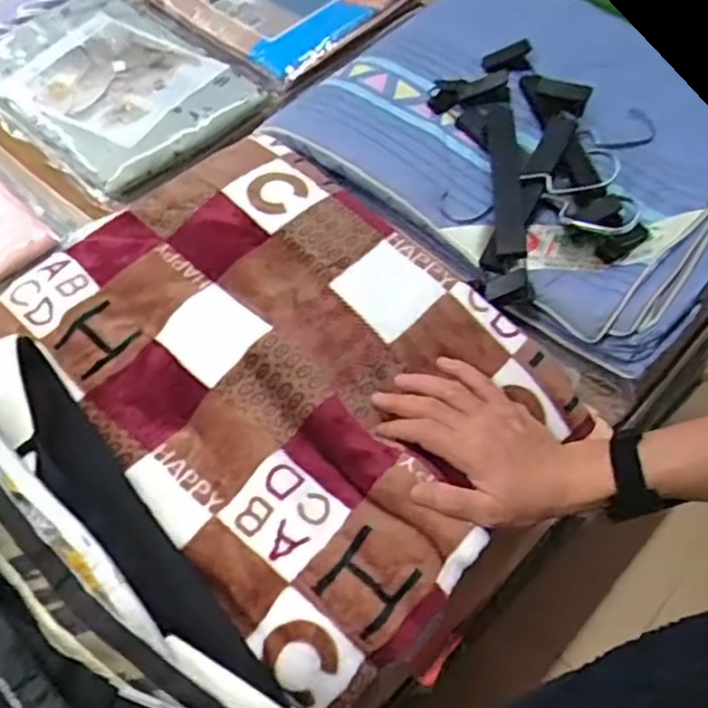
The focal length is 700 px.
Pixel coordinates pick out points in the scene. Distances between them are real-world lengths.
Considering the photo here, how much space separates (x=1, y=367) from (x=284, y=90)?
2.147 ft

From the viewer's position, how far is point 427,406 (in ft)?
1.965

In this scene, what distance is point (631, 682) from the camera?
0.520m

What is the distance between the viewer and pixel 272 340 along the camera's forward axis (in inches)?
24.02

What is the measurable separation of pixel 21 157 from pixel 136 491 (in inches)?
26.83

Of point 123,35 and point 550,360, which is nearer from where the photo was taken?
point 550,360

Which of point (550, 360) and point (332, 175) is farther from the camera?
point (332, 175)

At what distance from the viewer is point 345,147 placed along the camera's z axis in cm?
81.6

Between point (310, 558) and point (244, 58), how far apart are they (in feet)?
2.677

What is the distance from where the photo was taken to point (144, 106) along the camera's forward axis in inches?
37.50

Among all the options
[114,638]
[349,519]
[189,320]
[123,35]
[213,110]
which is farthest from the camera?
[123,35]

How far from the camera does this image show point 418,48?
93.6 cm

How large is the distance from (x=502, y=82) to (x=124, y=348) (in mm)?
561

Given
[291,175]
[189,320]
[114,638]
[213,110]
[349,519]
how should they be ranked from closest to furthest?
[114,638] < [349,519] < [189,320] < [291,175] < [213,110]

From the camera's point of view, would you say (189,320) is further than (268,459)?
Yes

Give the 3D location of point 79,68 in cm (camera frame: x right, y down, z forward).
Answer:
(-39.5, -41.1, 101.3)

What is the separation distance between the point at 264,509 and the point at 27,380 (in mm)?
221

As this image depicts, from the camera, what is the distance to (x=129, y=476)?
21.64 inches

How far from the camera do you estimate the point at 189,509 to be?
1.795ft

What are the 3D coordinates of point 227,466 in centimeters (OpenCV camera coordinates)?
(-10.1, 9.0, 56.5)

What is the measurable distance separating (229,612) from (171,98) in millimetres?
721

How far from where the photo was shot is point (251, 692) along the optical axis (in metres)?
0.448

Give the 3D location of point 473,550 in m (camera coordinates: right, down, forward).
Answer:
(0.092, 0.151, 0.543)
